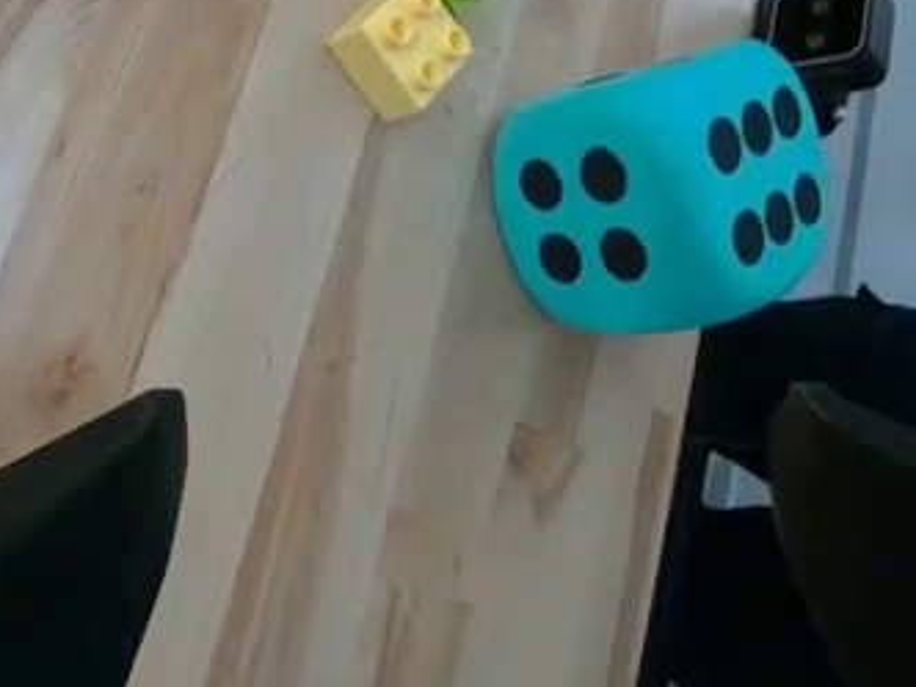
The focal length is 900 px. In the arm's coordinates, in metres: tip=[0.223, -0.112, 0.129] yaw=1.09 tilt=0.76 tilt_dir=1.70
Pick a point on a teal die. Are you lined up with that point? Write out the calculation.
Teal die: at (663, 183)
Where the gripper would land, going straight down: (81, 370)
Offset right in the picture ≈ 0.141 m
Offset up in the picture ≈ 0.050 m
Picture right, in the arm's axes = (cos(yaw), sin(yaw)) = (cos(1.09), sin(1.09)) = (0.462, 0.887)
Picture up, in the arm's axes = (-sin(yaw), cos(yaw)) = (-0.887, 0.462)
Move = offset right × picture right + offset up × picture up = 0.141 × (0.462, 0.887) + 0.050 × (-0.887, 0.462) = (0.021, 0.148) m
New position = tip + move = (0.223, -0.112) + (0.021, 0.148) = (0.244, 0.036) m
Distance to move = √(0.021² + 0.148²) = 0.149 m
Lined up (within 0.02 m)? 0.149 ≥ 0.02, so no
